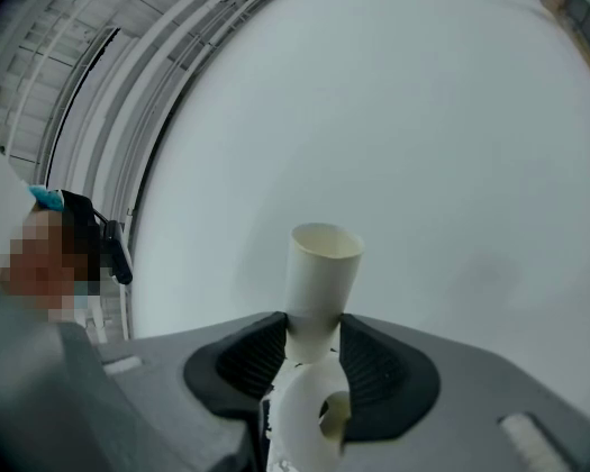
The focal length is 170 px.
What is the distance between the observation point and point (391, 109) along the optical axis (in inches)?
8.36

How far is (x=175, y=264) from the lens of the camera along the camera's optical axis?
21.75 inches

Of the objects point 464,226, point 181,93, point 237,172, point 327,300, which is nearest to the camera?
point 327,300

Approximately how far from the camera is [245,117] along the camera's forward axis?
0.43 meters

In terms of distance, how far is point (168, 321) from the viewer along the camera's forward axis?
59.0cm

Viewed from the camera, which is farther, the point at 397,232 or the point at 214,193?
the point at 214,193

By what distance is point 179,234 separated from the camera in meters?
0.56

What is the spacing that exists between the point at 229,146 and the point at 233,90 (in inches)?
13.00

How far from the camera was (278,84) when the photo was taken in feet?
1.26

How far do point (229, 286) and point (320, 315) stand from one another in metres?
0.32

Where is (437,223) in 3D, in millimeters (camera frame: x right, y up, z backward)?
(180, 15, -172)

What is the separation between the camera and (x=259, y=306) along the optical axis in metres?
0.31

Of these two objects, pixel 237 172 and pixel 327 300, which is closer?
pixel 327 300

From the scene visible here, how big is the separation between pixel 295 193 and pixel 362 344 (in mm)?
258

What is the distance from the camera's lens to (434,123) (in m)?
0.17

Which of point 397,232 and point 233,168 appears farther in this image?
point 233,168

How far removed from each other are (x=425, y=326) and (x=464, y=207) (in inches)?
6.35

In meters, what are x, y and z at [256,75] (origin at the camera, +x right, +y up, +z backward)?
(-0.152, 0.565, -0.463)

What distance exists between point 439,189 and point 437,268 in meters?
0.10

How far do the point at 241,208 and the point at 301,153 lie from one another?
17.9 cm

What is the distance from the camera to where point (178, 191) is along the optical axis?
631mm

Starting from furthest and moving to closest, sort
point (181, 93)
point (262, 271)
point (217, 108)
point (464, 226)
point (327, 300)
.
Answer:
point (181, 93) > point (217, 108) > point (262, 271) > point (464, 226) > point (327, 300)

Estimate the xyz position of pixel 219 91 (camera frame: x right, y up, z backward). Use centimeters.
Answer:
(-36.7, 66.1, -61.6)
